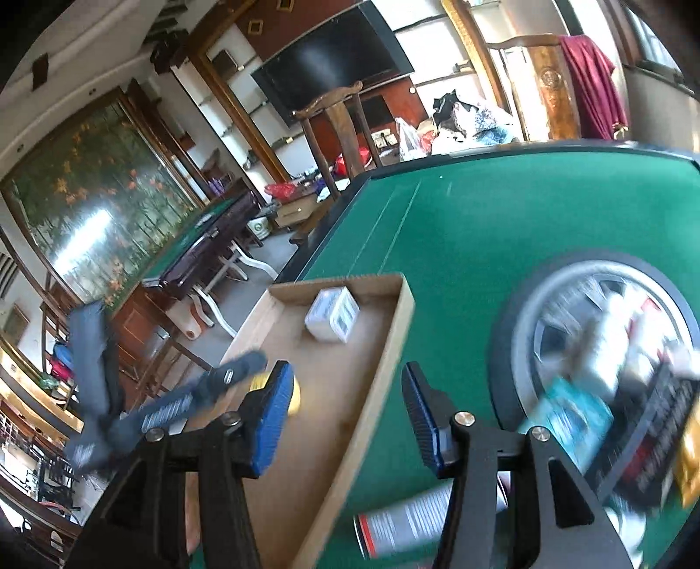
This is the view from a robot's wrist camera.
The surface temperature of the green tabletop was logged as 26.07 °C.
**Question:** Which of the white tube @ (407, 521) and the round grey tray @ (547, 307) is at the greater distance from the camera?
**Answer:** Between the round grey tray @ (547, 307) and the white tube @ (407, 521), the one that lies farther from the camera is the round grey tray.

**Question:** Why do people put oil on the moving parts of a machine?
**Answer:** Oil reduces friction, so the parts move smoothly and wear out more slowly.

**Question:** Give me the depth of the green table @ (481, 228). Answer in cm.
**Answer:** The green table @ (481, 228) is at a depth of 30.2 centimetres.

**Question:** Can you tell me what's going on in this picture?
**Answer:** A black two-fingered gripper hovers over a green-topped table holding a brown tray, a round dish and assorted packages, in a cluttered room with wooden furniture and a television.

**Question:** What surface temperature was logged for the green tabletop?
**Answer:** 26.07 °C

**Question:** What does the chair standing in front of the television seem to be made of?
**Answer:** Carved brown wood

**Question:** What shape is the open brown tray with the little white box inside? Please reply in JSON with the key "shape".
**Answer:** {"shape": "rectangular"}

